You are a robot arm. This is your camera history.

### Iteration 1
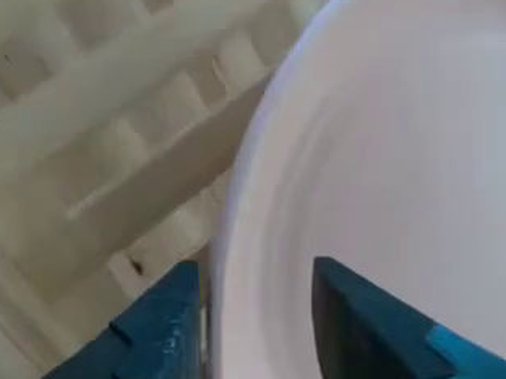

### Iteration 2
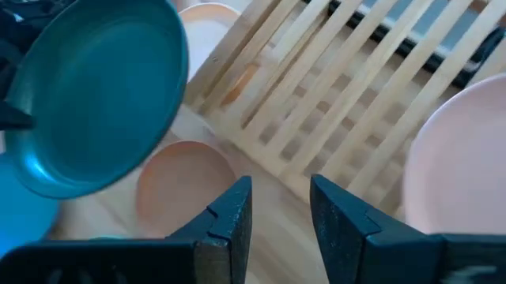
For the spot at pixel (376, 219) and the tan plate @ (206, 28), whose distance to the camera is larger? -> tan plate @ (206, 28)
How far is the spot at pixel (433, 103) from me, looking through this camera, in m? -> 0.221
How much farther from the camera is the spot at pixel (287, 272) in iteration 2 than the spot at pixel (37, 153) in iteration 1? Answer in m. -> 0.267
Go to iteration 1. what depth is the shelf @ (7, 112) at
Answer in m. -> 0.111
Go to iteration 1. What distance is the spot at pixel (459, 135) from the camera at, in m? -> 0.164
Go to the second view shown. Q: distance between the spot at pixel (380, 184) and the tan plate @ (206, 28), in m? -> 0.408
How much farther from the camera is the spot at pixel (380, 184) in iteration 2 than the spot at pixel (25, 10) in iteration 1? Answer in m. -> 0.109
